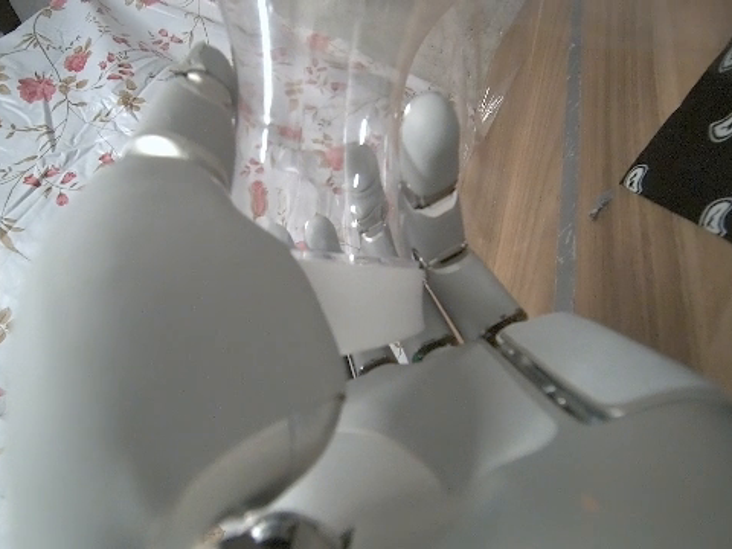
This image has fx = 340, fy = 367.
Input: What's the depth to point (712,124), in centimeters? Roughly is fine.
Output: Depth: 20 centimeters.
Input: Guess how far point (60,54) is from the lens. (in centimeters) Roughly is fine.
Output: The camera is 57 centimeters from point (60,54).
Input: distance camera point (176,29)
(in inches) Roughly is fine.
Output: Roughly 28 inches from the viewpoint.
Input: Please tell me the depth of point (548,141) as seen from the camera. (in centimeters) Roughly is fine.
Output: Approximately 38 centimeters.
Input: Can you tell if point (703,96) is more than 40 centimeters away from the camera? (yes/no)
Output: no
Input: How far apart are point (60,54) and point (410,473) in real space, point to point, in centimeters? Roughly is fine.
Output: About 87 centimeters.
